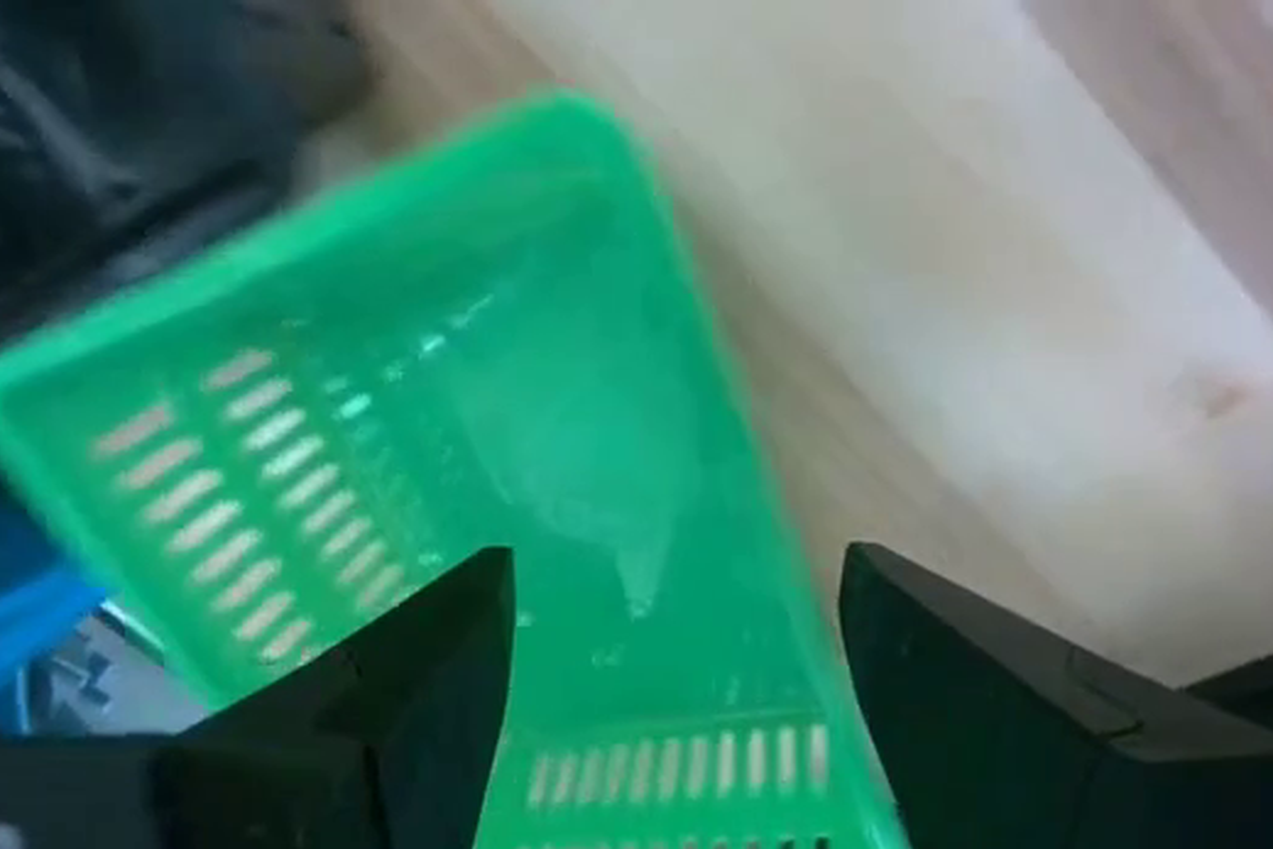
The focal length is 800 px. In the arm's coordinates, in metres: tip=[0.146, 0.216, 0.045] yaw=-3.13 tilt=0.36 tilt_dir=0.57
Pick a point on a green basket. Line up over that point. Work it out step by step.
Green basket: at (407, 387)
Where the gripper would land: (754, 382)
Gap right in the picture ≈ -0.076 m
Gap up in the picture ≈ -0.010 m
Picture right, in the arm's axes = (cos(yaw), sin(yaw)) = (cos(-3.13), sin(-3.13)) = (-1.000, -0.012)
Picture up, in the arm's axes = (-sin(yaw), cos(yaw)) = (0.012, -1.000)
Move = gap right × picture right + gap up × picture up = -0.076 × (-1.000, -0.012) + (-0.010) × (0.012, -1.000) = (0.076, 0.011) m
Target = tip + move = (0.146, 0.216) + (0.076, 0.011) = (0.222, 0.227) m
Distance to move = √(0.076² + 0.011²) = 0.077 m
Lined up before the move (within 0.02 m)? 0.077 ≥ 0.02, so no
